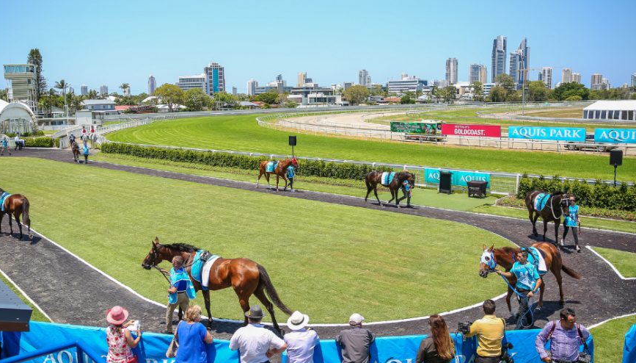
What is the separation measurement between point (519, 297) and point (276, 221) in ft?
34.1

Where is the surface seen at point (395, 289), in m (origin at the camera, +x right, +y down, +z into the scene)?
(1.84, 2.57, 12.48)

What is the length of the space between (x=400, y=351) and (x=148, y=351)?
3.54 meters

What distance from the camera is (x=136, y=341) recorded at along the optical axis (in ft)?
22.1

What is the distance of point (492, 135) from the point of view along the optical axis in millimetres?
42480

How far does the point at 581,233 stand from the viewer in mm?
17993

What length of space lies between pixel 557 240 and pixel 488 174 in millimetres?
8583

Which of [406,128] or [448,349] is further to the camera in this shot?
[406,128]

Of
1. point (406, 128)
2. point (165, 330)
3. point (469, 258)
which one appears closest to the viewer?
point (165, 330)

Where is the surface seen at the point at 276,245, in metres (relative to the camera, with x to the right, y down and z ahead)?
(-1.29, 1.96, 16.02)

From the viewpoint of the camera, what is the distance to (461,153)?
38.6 meters

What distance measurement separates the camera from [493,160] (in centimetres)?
3555

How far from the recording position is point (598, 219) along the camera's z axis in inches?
792

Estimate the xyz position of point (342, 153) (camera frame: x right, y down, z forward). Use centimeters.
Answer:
(190, -217, 4004)

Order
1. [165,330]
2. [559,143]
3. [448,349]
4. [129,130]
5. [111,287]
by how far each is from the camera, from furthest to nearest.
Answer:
[129,130], [559,143], [111,287], [165,330], [448,349]

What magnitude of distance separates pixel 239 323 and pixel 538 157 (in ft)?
102

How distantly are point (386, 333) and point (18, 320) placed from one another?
22.7 feet

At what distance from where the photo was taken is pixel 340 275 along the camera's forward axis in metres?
13.4

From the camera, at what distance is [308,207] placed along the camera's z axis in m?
21.4

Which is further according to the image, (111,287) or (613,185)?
(613,185)

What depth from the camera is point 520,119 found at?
2846 inches

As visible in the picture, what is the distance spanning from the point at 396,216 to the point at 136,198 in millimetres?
11392

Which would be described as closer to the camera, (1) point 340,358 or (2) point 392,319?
(1) point 340,358
